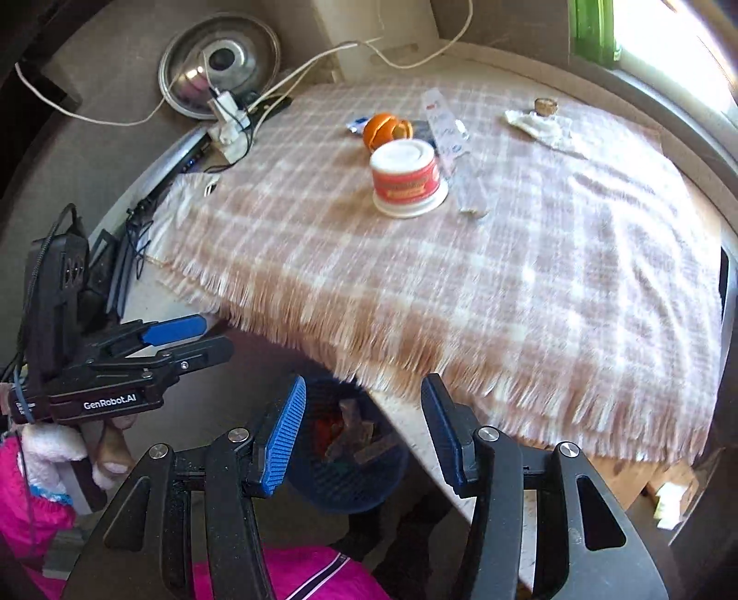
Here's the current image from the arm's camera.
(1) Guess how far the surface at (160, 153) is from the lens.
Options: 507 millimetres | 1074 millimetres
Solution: 507 millimetres
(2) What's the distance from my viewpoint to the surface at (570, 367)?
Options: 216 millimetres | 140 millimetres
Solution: 140 millimetres
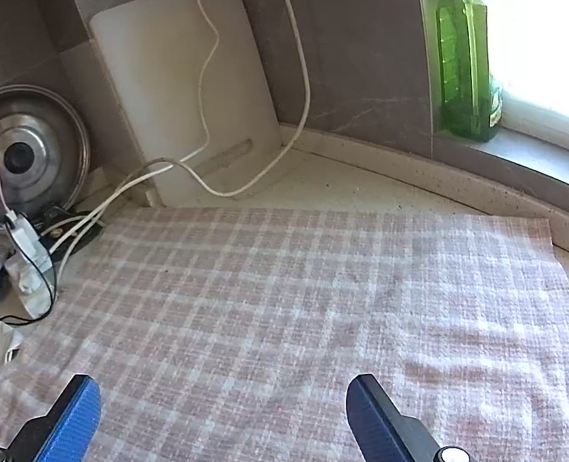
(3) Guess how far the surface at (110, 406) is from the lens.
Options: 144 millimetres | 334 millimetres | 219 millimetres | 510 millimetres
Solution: 334 millimetres
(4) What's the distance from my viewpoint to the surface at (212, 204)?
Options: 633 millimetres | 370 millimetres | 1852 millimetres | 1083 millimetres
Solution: 633 millimetres
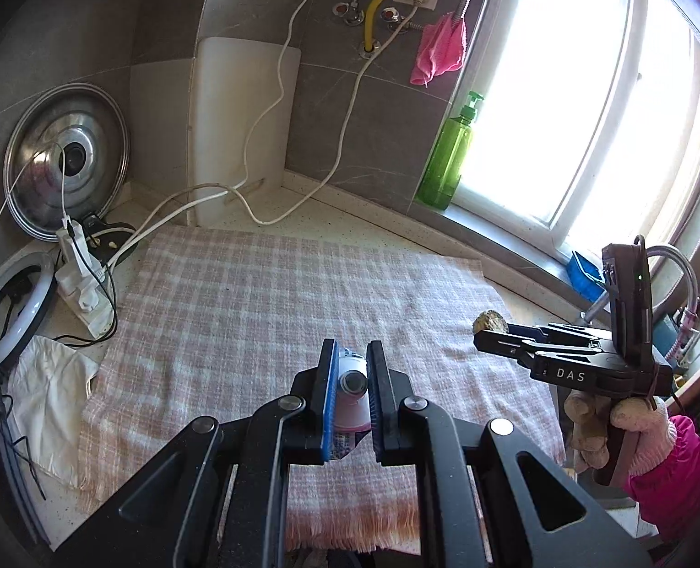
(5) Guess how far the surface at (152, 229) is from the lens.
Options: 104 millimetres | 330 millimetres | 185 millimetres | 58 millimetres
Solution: 330 millimetres
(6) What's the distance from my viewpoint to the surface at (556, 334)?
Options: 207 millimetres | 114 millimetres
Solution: 207 millimetres
